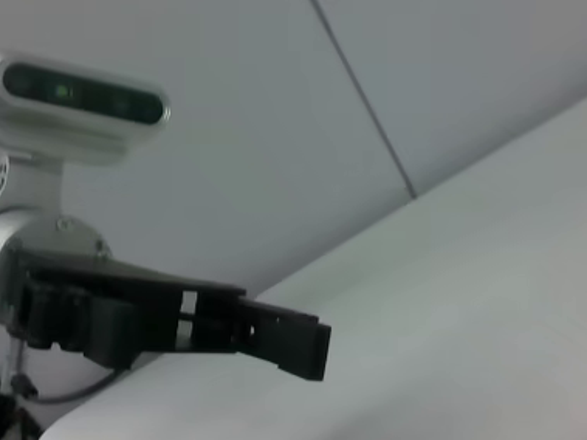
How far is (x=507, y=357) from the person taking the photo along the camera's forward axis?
0.546 m

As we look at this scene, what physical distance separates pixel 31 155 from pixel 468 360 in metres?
0.278

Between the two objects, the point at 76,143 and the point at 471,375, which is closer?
the point at 76,143

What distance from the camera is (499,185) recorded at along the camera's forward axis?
77.9 cm

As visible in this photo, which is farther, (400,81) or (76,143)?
(400,81)

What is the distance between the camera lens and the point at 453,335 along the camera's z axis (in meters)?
0.597

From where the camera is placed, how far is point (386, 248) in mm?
776

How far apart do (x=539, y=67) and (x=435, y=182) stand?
141 mm

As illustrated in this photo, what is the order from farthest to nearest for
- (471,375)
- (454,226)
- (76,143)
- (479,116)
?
1. (479,116)
2. (454,226)
3. (471,375)
4. (76,143)

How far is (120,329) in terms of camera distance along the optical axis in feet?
1.181

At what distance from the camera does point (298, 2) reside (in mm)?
809

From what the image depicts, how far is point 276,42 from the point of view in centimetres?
81.3

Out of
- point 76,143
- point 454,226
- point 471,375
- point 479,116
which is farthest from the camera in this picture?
point 479,116

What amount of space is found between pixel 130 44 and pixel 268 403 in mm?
331

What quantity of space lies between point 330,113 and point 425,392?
35.1 centimetres

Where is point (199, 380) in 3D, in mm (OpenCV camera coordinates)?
(-73, 125, 730)

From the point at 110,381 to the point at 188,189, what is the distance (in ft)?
0.599

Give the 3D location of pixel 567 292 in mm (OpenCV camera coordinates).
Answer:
(164, 43, 579)

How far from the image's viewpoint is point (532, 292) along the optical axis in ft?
1.969

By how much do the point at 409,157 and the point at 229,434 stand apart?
0.349 metres

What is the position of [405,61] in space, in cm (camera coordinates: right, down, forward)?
(10.0, -14.3, 84.6)

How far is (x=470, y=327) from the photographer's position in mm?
595

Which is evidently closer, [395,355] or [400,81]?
[395,355]
